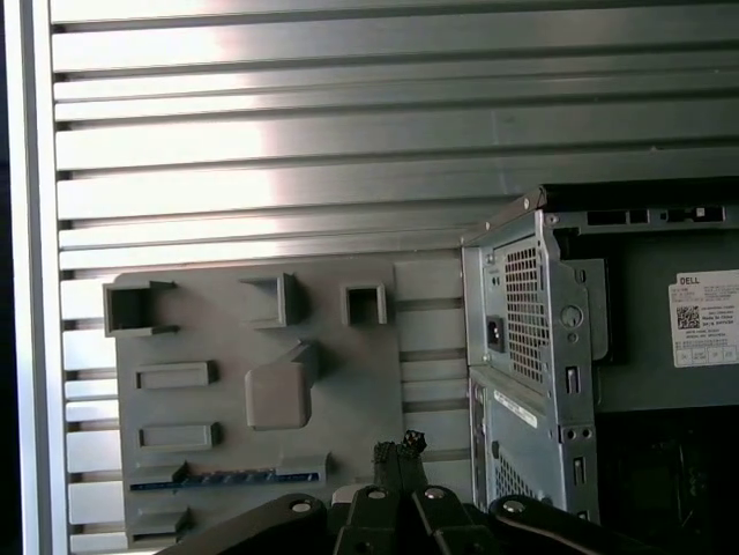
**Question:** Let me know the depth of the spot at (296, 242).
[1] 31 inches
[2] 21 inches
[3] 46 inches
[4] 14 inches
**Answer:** [4] 14 inches

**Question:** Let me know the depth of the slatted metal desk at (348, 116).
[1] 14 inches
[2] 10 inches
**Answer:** [1] 14 inches

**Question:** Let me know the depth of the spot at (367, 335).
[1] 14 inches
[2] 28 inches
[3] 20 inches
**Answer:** [1] 14 inches

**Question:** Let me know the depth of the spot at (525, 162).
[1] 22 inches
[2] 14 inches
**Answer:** [2] 14 inches

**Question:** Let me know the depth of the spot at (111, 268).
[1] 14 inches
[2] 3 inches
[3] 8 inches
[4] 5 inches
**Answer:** [1] 14 inches

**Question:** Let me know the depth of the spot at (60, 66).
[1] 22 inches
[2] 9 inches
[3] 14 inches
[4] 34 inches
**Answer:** [3] 14 inches

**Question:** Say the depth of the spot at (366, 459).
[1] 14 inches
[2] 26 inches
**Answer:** [1] 14 inches

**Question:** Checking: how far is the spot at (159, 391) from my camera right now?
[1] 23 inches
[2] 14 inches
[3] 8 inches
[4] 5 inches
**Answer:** [2] 14 inches

